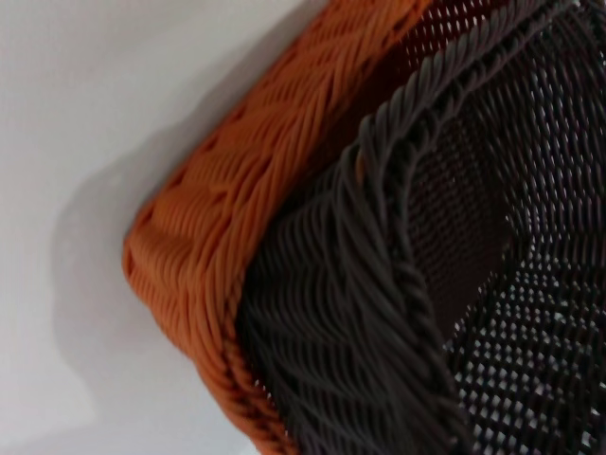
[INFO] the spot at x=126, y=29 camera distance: 255 millimeters.
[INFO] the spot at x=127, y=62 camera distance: 261 millimeters.
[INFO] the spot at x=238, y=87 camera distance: 313 millimeters.
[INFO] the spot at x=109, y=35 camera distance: 250 millimeters.
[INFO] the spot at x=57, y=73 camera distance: 239 millimeters.
